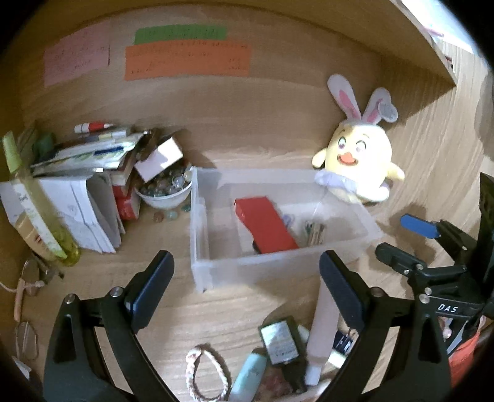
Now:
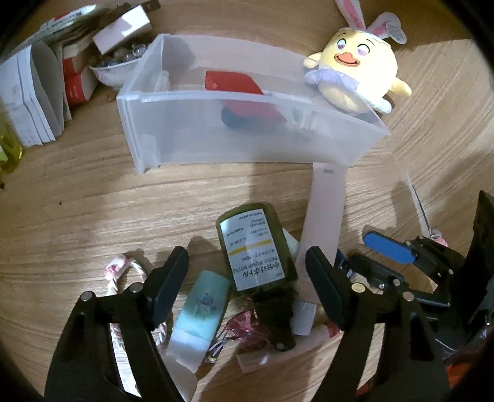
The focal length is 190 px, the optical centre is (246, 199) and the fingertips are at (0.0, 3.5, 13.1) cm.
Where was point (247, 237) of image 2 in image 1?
[277, 337]
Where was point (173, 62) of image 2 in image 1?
[205, 187]
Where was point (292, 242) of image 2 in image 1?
[305, 333]
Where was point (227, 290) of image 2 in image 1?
[265, 363]
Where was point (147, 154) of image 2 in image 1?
[206, 284]
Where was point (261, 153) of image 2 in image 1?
[283, 273]
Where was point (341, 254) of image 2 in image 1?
[341, 333]
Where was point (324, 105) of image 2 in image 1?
[333, 201]
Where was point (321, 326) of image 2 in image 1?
[325, 380]
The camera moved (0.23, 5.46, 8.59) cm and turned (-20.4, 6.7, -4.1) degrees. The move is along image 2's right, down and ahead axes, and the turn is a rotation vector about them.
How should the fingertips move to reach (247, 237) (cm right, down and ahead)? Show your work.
Match in image 1: (277, 337)
Lens distortion: too large to triangulate
Depth by eye ~ 10.2 cm
Right of the camera = (x - centre x) * depth / focal length = (247 - 246) * 10.2 / 190 = 0.1 cm
Down from the camera = (y - centre y) * depth / focal length = (237 - 199) * 10.2 / 190 = 2.0 cm
From the fingertips = (right, down, depth) - fingertips = (0.1, 2.0, 10.2) - (0.0, 3.5, 13.1) = (0.1, -1.5, -2.9) cm
Would the fingertips close on that exact spot? no
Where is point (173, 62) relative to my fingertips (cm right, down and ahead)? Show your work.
Match in image 1: (205, 187)
Lens distortion: too large to triangulate
Depth by eye ~ 18.5 cm
Right of the camera ~ -9.5 cm
Down from the camera ~ -17.9 cm
From the fingertips = (right, down, depth) - fingertips = (-9.5, -17.9, 18.5) - (0.0, 3.5, 13.1) = (-9.5, -21.4, 5.4) cm
Would the fingertips close on that exact spot? no
